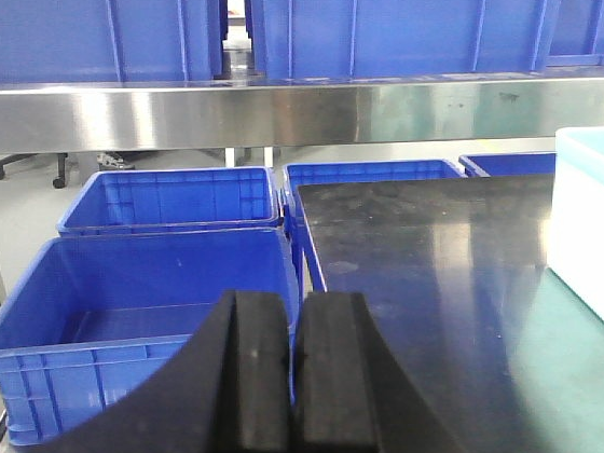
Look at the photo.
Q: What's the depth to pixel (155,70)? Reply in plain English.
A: 21.1in.
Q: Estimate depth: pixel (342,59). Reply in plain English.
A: Around 22.5in.
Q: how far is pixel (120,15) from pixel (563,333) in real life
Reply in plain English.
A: 18.3in or so.
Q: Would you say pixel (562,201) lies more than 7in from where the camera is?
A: yes
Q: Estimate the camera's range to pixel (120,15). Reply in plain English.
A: Estimated at 20.0in.
